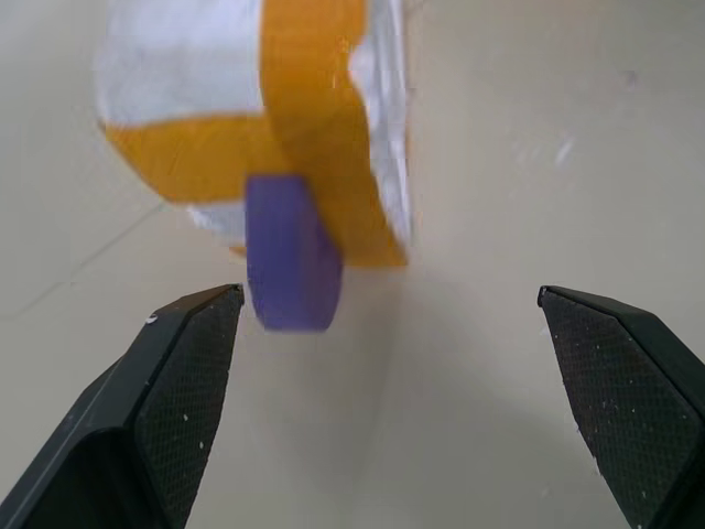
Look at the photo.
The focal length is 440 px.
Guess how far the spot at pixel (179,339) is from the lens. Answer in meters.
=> The depth is 0.070 m.
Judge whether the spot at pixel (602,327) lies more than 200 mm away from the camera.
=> No.
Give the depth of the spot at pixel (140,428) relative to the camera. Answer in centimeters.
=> The spot at pixel (140,428) sits about 5.9 cm away.
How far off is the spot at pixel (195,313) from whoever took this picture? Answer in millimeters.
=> Around 78 mm.
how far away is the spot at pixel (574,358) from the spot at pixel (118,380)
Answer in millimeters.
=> They're about 84 mm apart.
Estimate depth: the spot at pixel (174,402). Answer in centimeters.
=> 6.7 cm from the camera.
